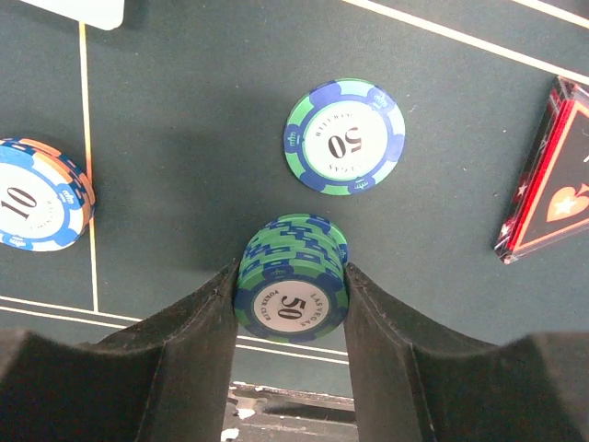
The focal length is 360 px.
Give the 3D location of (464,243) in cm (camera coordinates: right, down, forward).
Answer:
(7.0, 0.8, 14.9)

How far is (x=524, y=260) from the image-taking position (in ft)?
0.508

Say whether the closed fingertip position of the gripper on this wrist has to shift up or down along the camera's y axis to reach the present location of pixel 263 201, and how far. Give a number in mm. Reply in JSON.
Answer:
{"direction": "up", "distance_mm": 28}

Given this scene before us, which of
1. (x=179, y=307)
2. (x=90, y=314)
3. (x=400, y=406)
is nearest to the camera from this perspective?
(x=400, y=406)

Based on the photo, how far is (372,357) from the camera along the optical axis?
0.303ft

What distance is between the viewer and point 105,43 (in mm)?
103

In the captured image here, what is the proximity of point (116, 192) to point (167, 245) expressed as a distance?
0.028 m

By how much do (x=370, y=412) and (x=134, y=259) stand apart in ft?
0.358

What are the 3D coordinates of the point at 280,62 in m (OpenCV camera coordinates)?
(-0.004, -0.048, 0.107)

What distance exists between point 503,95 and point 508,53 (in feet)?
0.041

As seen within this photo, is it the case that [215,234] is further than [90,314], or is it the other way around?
[90,314]

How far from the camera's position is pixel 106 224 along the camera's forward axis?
14.0 centimetres

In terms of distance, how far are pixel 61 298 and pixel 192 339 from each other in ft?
0.393

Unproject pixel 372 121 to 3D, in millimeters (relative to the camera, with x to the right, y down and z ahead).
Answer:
(25, -33, 115)

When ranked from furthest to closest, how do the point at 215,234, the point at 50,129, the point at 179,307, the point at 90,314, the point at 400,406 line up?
the point at 90,314 → the point at 215,234 → the point at 50,129 → the point at 179,307 → the point at 400,406

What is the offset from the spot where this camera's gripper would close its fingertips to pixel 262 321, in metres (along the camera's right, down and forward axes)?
(-0.010, 0.015, -0.020)

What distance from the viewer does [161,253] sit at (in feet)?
0.489

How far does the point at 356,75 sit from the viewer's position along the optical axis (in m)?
0.110

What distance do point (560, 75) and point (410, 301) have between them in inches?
4.11

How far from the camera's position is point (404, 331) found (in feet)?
0.264

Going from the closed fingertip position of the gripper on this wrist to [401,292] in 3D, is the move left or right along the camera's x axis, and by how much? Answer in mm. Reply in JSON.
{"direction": "right", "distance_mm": 50}

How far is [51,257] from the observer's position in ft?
0.489

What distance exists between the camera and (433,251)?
0.151 meters

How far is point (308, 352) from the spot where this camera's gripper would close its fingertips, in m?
0.063

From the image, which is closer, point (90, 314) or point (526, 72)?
point (526, 72)

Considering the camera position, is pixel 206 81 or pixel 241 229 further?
pixel 241 229

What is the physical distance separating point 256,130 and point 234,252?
0.176 feet
